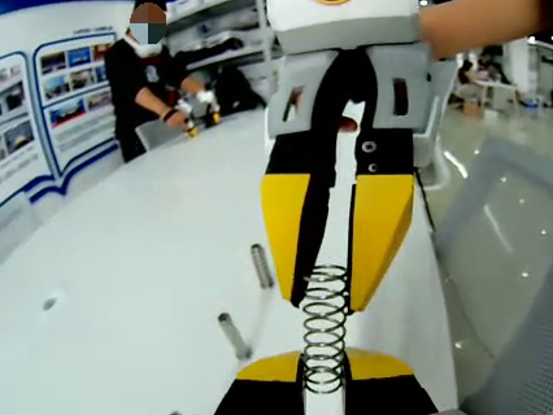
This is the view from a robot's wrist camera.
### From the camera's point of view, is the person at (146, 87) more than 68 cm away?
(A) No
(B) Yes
B

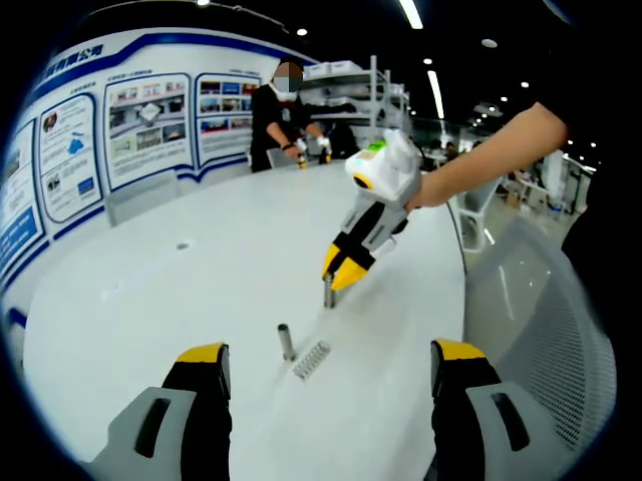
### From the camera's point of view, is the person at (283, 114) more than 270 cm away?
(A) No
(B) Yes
A

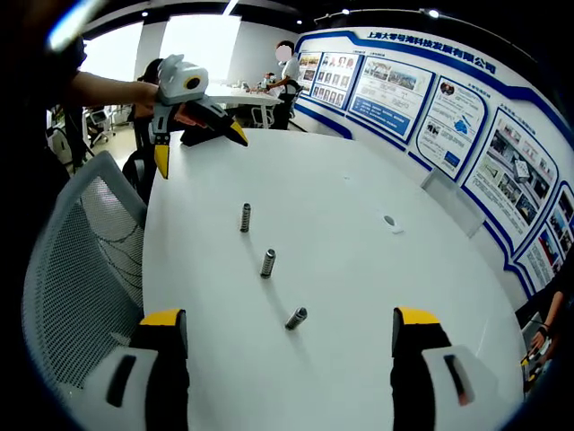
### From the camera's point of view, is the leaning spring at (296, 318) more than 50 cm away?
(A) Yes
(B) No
B

